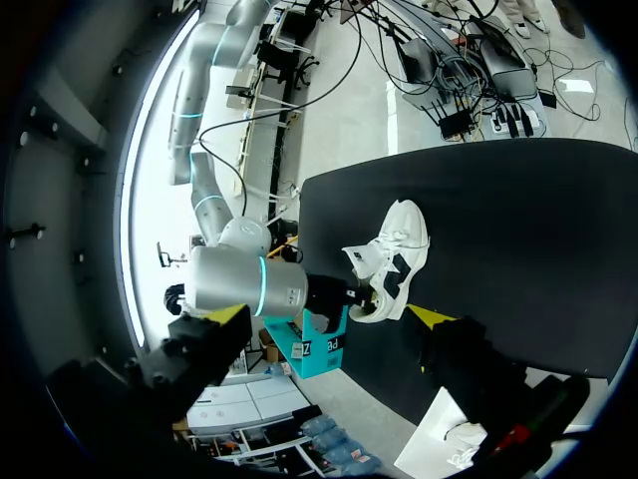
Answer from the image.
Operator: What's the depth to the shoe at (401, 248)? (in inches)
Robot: Somewhere near 15.8 in.
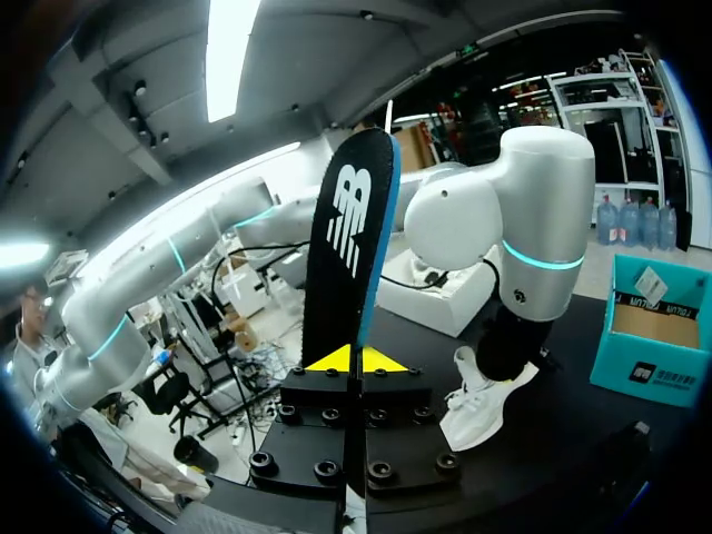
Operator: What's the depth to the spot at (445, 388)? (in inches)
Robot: Somewhere near 18.4 in.
